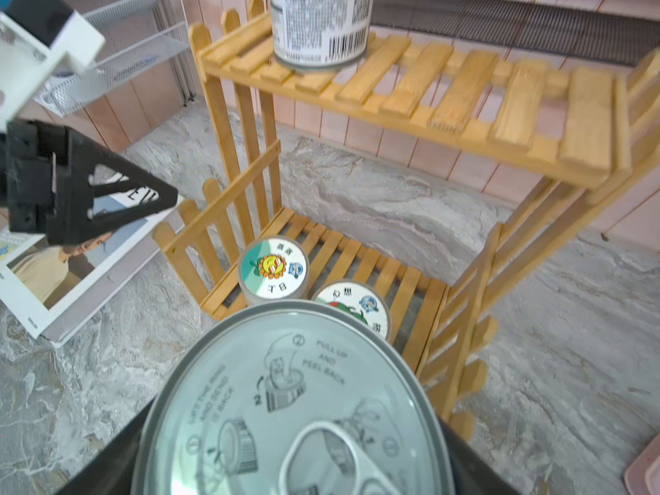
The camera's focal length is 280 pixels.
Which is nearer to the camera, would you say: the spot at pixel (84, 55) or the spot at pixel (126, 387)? Of the spot at pixel (84, 55) and the spot at pixel (126, 387), the lower depth value goes to the spot at pixel (84, 55).
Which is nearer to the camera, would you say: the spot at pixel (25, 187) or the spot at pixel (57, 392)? Of the spot at pixel (25, 187) and the spot at pixel (57, 392), the lower depth value goes to the spot at pixel (25, 187).
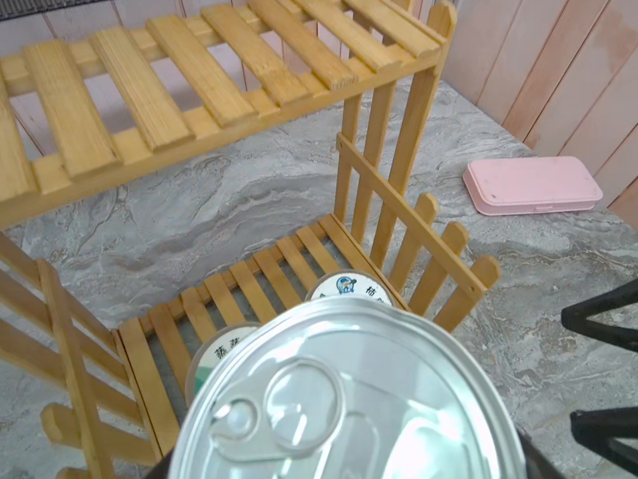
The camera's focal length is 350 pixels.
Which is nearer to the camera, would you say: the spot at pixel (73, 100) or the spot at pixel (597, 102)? Of the spot at pixel (73, 100) and the spot at pixel (597, 102), the lower depth value goes to the spot at pixel (73, 100).
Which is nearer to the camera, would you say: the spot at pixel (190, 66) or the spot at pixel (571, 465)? Of the spot at pixel (190, 66) and the spot at pixel (571, 465), the lower depth value goes to the spot at pixel (190, 66).
